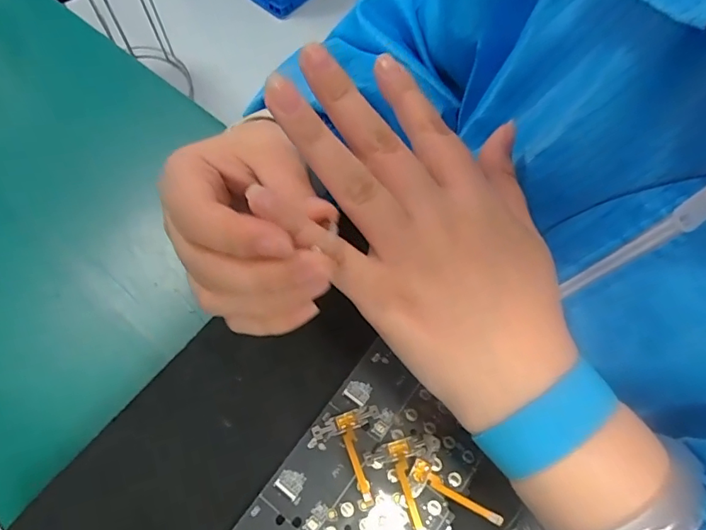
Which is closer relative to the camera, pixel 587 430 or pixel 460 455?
pixel 587 430

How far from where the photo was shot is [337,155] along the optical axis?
6.65 inches

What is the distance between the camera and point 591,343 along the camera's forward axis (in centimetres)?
22.7

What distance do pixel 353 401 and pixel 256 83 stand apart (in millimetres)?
1804

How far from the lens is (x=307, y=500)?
233 millimetres

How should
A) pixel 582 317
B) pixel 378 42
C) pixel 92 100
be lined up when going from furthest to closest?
pixel 92 100, pixel 378 42, pixel 582 317

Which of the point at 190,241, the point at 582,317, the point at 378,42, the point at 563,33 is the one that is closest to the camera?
the point at 190,241

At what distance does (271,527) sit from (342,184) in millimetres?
168

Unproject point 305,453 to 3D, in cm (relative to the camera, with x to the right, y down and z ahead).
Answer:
(-2.4, 9.6, 24.3)

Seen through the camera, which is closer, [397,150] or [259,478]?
[397,150]

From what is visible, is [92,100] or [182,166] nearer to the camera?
[182,166]

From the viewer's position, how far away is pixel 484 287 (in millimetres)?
185

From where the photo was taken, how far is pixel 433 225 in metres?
0.186

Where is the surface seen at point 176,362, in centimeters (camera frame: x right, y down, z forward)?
(-10.3, 5.7, 27.5)

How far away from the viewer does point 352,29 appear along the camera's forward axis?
0.346 meters

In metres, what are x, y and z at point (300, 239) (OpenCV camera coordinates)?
(-0.018, -0.009, 0.167)

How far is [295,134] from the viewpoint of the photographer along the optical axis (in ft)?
0.547

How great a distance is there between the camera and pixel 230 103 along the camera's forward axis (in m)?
1.885

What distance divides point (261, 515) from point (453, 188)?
0.177 meters

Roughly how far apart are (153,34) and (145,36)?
2.1 cm

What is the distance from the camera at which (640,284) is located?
21.9 centimetres

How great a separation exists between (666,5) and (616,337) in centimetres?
13.0

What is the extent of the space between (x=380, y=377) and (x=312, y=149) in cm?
13.9
